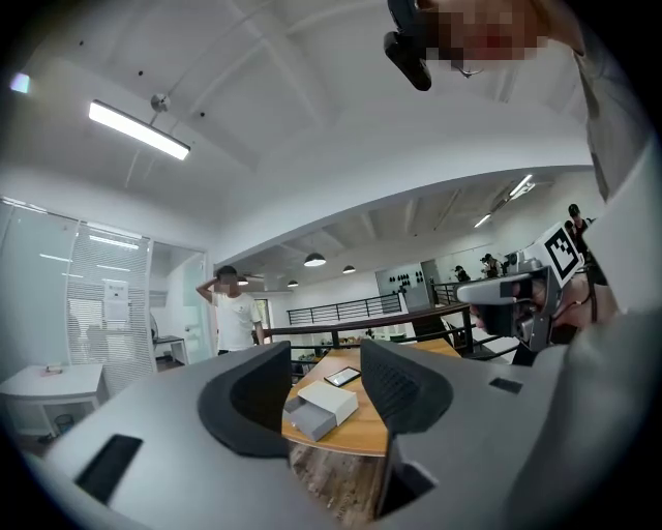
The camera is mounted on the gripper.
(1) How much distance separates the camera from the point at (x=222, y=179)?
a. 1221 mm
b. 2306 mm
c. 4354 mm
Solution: b.
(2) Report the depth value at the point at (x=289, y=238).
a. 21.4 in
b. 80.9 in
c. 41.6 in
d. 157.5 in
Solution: b.
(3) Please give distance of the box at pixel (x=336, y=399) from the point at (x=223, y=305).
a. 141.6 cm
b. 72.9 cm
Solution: a.
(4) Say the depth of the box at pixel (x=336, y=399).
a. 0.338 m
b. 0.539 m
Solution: b.
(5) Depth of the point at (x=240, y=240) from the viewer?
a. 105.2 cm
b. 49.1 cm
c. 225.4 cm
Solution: c.
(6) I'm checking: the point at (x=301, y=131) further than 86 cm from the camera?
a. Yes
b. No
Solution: a.
